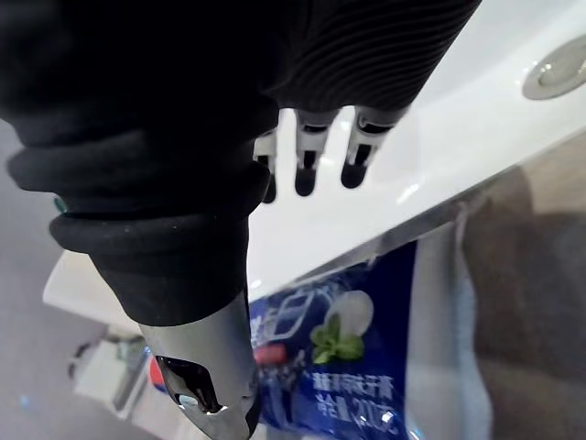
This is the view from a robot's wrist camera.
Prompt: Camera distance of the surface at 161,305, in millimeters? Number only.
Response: 75

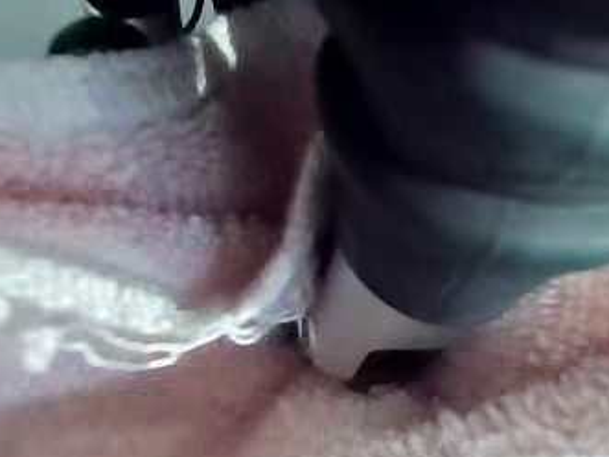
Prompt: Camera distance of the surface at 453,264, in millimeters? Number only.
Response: 66

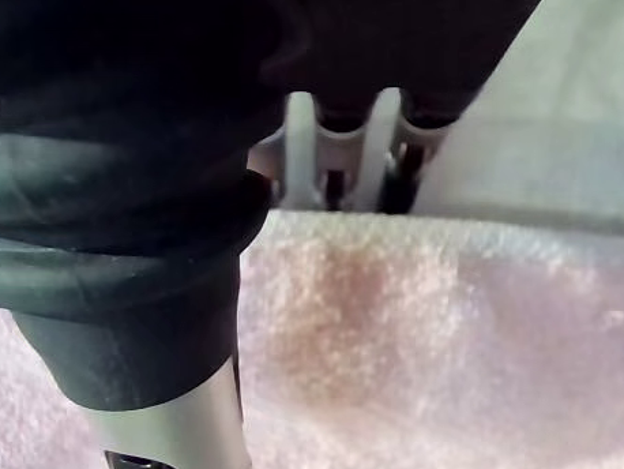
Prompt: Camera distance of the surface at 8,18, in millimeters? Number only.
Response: 42

